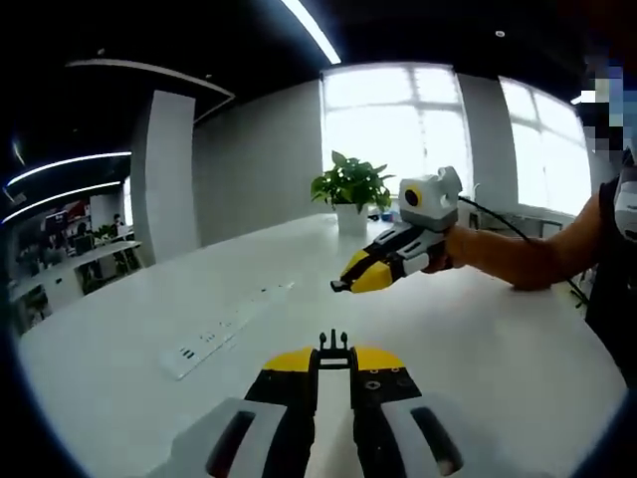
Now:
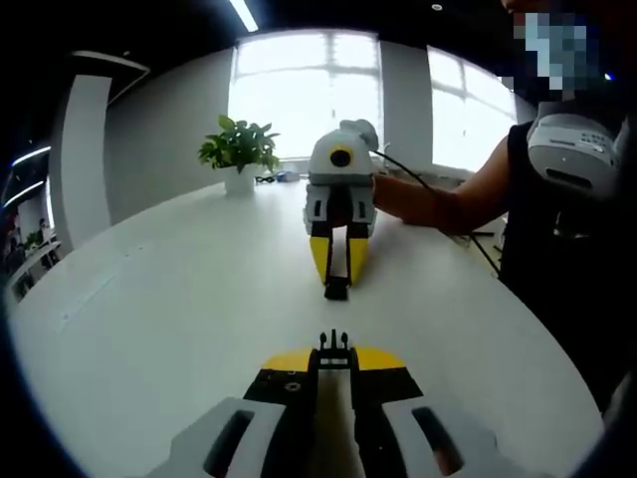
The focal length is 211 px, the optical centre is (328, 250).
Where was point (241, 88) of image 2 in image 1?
[333, 122]
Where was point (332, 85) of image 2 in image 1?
[421, 121]
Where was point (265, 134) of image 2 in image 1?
[379, 175]
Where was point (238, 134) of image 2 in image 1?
[354, 173]
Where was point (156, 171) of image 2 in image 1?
[247, 195]
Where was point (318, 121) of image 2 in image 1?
[412, 159]
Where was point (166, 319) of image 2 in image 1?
hidden
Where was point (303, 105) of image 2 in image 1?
[395, 142]
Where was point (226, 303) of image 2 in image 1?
[429, 358]
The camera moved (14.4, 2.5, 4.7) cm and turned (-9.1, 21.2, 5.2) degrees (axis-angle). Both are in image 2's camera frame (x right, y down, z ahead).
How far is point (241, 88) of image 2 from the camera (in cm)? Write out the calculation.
Same point in image 1: (333, 122)
Lens distortion: too large to triangulate
Depth ~ 175.0 cm
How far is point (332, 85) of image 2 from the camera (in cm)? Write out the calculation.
Same point in image 1: (421, 121)
Lens distortion: too large to triangulate
Depth ~ 181.8 cm
